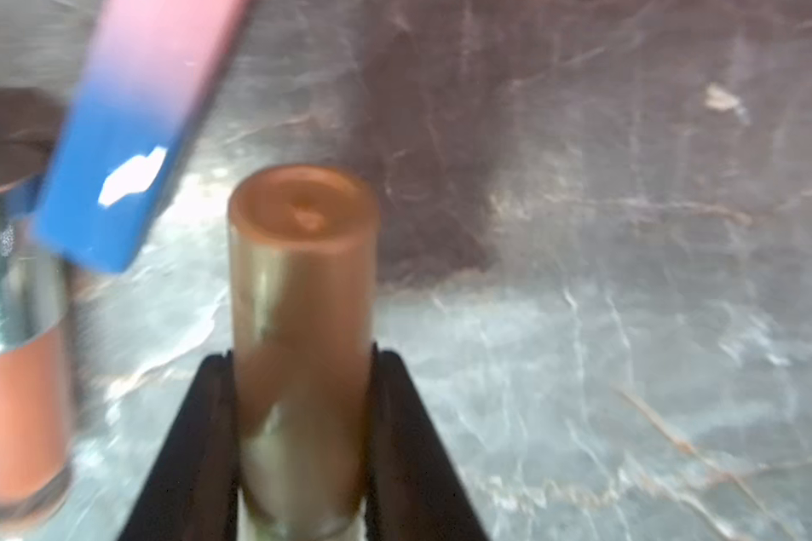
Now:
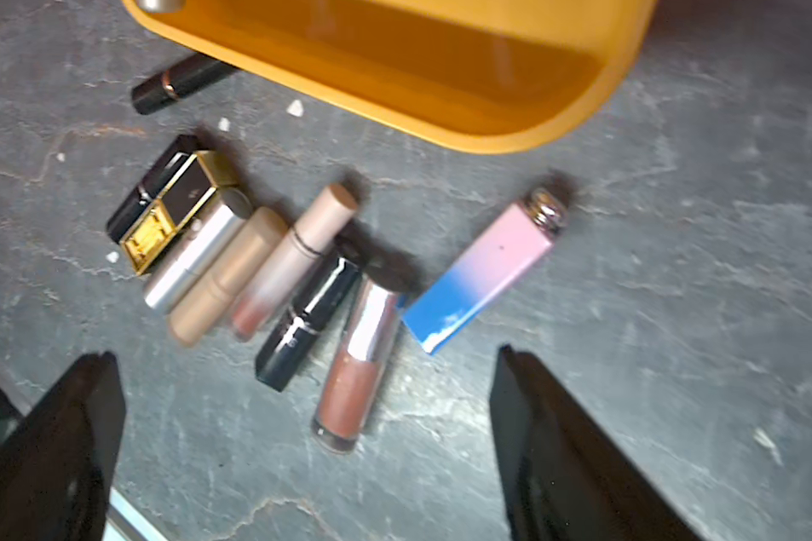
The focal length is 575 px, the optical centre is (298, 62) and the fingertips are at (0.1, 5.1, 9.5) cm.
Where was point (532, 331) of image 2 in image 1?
[302, 117]
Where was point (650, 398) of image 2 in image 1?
[530, 128]
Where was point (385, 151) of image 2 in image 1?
out of view
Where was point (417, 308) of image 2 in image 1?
[58, 194]
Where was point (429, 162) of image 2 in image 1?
out of view
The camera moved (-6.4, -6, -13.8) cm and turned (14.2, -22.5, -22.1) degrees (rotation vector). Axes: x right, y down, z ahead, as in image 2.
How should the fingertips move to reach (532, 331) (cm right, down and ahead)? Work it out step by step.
Same point in image 1: (302, 117)
Lens distortion: small
Corrected for the turn = (302, 117) rotated by (-14.2, 22.5, 22.1) degrees = (488, 321)
Parallax in x = 488 − 532 = -44 px
Pixels from centre = 488 − 298 = 190 px
Depth = (focal length × move right − pixels from centre × move ahead) ÷ parallax = (575 × (-6.4) − 190 × (-13.8)) ÷ (-44) = (-3680 − (-2622)) ÷ (-44) = -1058 ÷ (-44) = 24.0 cm
Right of the camera ≈ 9.8 cm
Down from the camera ≈ 10.5 cm
Offset = (right, down, depth) − fingertips = (9.8, 10.5, 24.0) − (0.1, 5.1, 9.5) = (9.7, 5.4, 14.5) cm
Is that point where the fingertips would close? no
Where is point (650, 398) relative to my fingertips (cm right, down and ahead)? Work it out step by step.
Same point in image 1: (530, 128)
Lens distortion: small
Corrected for the turn = (530, 128) rotated by (-14.2, 22.5, 22.1) degrees = (801, 497)
Parallax in x = 801 − 650 = 151 px
Pixels from centre = 801 − 298 = 503 px
Depth = (focal length × move right − pixels from centre × move ahead) ÷ parallax = (575 × (-6.4) − 503 × (-13.8)) ÷ 151 = (-3680 − (-6941.4)) ÷ 151 = 3261.4 ÷ 151 = 21.6 cm
Right of the camera ≈ 13.3 cm
Down from the camera ≈ 11.8 cm
Offset = (right, down, depth) − fingertips = (13.3, 11.8, 21.6) − (0.1, 5.1, 9.5) = (13.2, 6.7, 12.1) cm
Is that point where the fingertips would close? no
